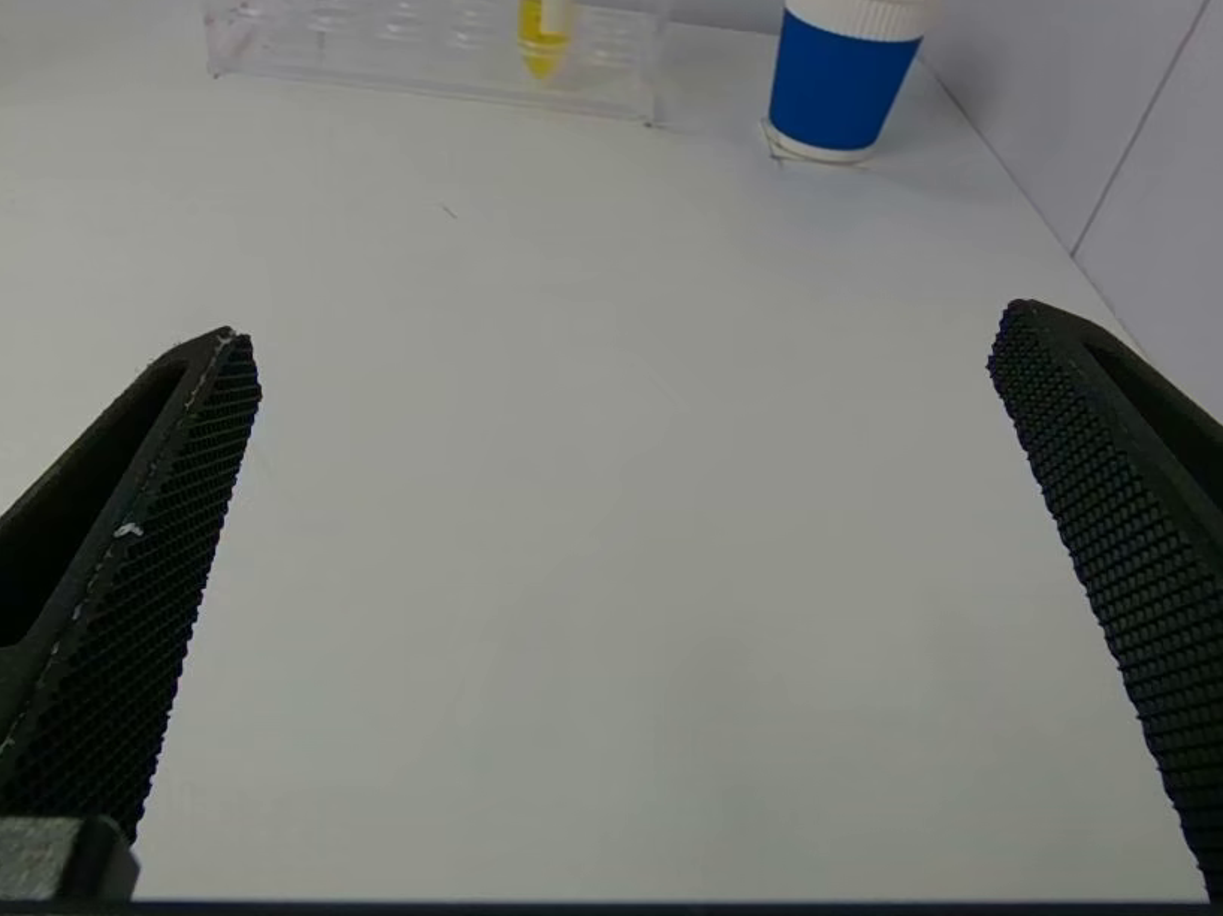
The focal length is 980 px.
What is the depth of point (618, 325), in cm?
37.4
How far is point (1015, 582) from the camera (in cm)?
29.3
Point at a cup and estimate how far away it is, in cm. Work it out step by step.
Location: (857, 24)
Edges: (779, 45), (909, 64)
Apparent size = √((909 − 779)² + (64 − 45)²) = 131 px
Physical size ≈ 6.3 cm
Distance from the camera = focal length × physical size ÷ apparent size = 980 × 6.3 ÷ 131 = 47.1 cm
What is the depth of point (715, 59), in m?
0.610
